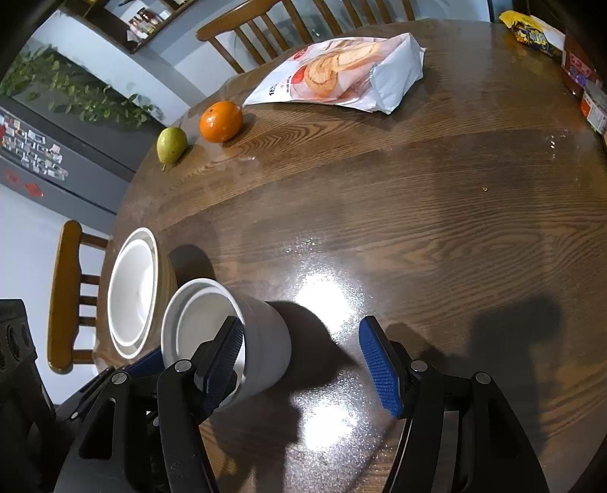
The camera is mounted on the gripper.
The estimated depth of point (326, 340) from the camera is 15 cm.
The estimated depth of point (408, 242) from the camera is 15 cm.
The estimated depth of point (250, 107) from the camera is 29 cm.
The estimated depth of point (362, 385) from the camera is 13 cm.
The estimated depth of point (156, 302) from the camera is 16 cm.
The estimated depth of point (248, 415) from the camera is 16 cm.
